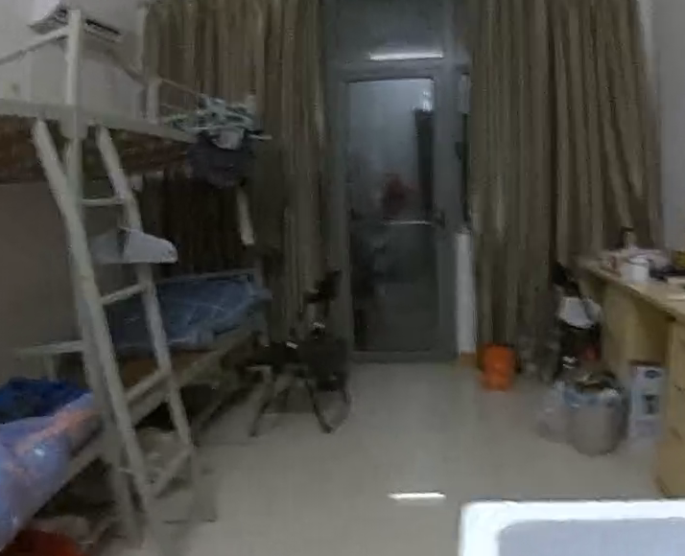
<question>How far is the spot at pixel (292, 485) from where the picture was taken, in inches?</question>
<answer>I'd estimate 89.9 inches.</answer>
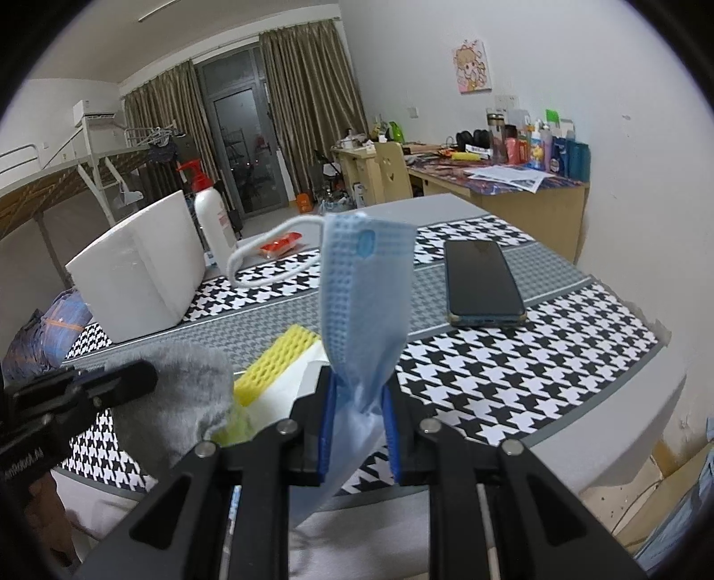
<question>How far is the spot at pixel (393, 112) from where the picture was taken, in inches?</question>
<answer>I'd estimate 86.7 inches.</answer>
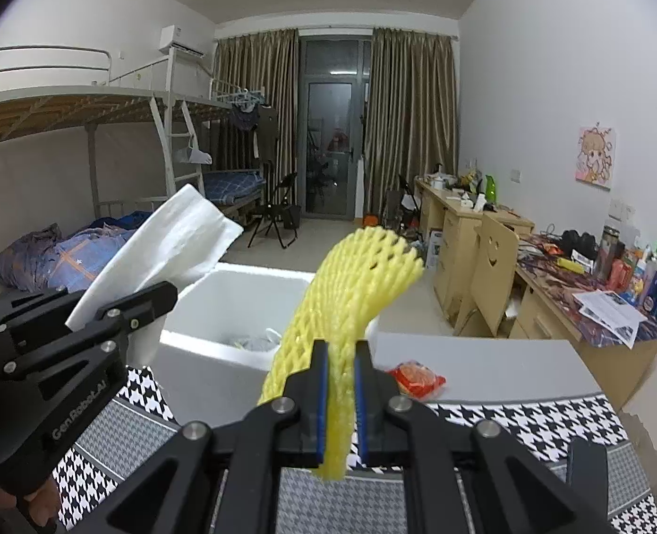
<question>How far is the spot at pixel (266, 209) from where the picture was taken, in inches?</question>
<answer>I'd estimate 123.9 inches.</answer>
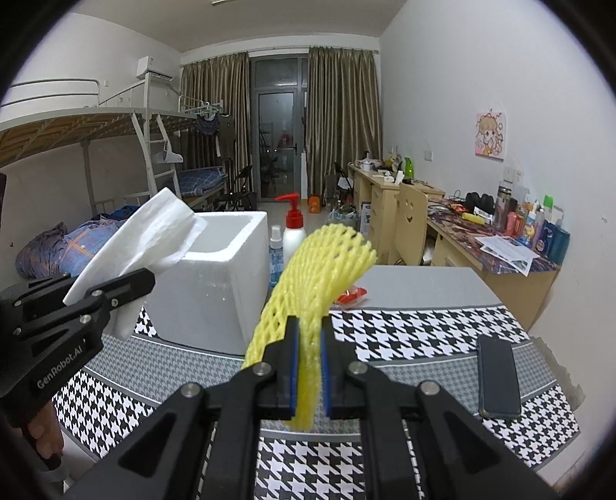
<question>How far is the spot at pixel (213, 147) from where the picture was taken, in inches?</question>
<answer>I'd estimate 131.4 inches.</answer>
